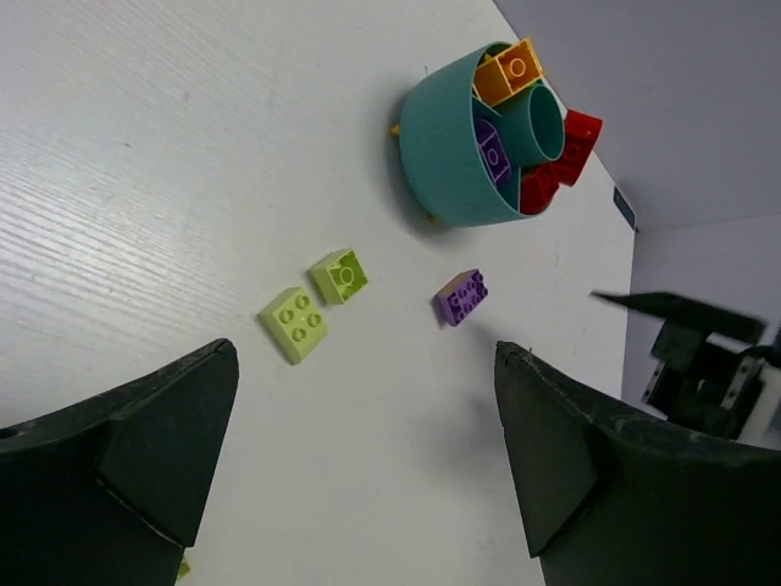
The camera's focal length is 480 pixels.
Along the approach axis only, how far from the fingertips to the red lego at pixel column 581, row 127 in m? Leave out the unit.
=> 0.297
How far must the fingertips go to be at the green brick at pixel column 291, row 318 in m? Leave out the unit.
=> 0.187
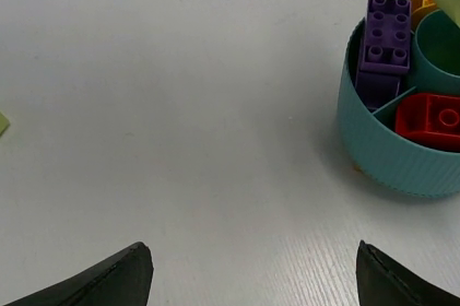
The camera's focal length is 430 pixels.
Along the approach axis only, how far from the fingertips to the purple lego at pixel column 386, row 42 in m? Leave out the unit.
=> 0.192
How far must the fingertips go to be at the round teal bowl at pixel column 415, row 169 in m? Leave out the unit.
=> 0.198
